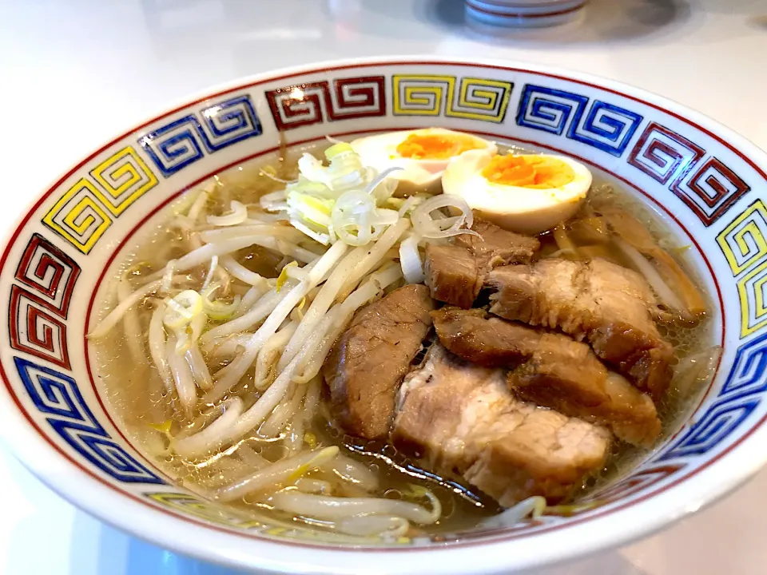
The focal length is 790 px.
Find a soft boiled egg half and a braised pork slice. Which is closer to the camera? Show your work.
Soft boiled egg half: pixel (518, 188), depth ≈ 25.1 cm
Braised pork slice: pixel (551, 371), depth ≈ 18.8 cm
Depths: 18.8 < 25.1
Closer to the camera: braised pork slice
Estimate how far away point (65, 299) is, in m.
0.214
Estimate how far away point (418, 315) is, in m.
0.217
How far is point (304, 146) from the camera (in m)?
0.285
